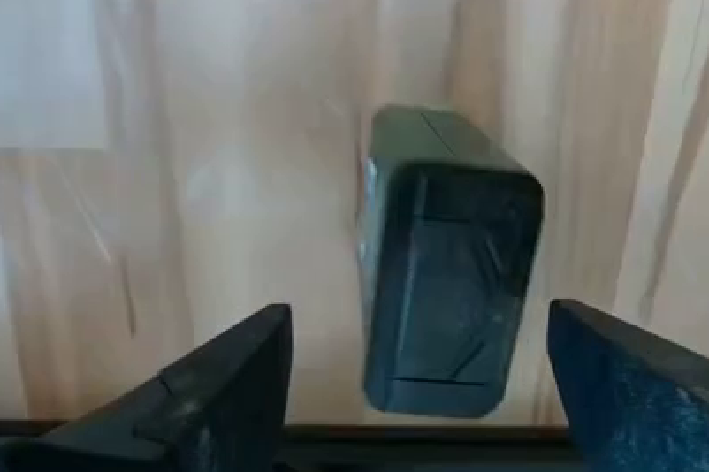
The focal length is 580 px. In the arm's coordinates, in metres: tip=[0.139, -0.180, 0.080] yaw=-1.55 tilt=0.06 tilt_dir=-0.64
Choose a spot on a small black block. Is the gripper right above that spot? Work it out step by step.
Small black block: at (449, 262)
Spot straight below the gripper: (411, 316)
Gap right in the picture ≈ 0.007 m
Gap up in the picture ≈ 0.012 m
Picture right, in the arm's axes = (cos(yaw), sin(yaw)) = (cos(-1.55), sin(-1.55)) = (0.021, -1.000)
Picture up, in the arm's axes = (-sin(yaw), cos(yaw)) = (1.000, 0.021)
Move = gap right × picture right + gap up × picture up = 0.007 × (0.021, -1.000) + 0.012 × (1.000, 0.021) = (0.012, -0.007) m
Goal = tip + move = (0.139, -0.180) + (0.012, -0.007) = (0.151, -0.187) m
Length of the move = √(0.012² + (-0.007)²) = 0.014 m
Lined up (within 0.02 m)? 0.014 < 0.02, so yes
